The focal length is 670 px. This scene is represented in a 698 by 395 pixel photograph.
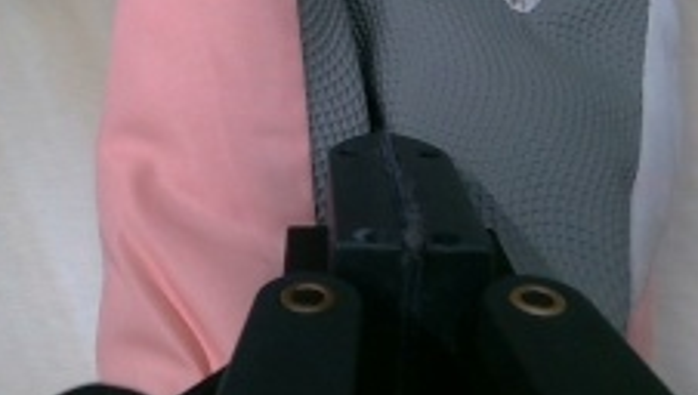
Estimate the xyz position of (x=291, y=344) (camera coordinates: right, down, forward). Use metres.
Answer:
(-0.005, 0.014, 0.064)

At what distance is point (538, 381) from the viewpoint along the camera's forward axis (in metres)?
0.060

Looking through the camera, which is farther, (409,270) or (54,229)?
(54,229)

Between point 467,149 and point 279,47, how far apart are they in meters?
0.034

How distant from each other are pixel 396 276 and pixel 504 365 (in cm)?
1.7

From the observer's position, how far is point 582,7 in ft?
0.397

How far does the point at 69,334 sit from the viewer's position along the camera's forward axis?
142 mm

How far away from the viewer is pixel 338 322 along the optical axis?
2.63 inches

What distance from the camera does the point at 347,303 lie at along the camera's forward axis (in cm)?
7.0

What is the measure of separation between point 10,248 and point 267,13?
3.41 inches

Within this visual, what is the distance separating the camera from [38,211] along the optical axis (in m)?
0.151

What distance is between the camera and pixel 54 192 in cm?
15.2

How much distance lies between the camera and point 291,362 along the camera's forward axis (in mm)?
62

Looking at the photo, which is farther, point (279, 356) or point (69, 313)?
point (69, 313)

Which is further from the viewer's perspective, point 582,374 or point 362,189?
point 362,189

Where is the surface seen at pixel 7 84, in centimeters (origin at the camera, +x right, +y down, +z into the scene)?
(-8.6, -2.8, 16.4)
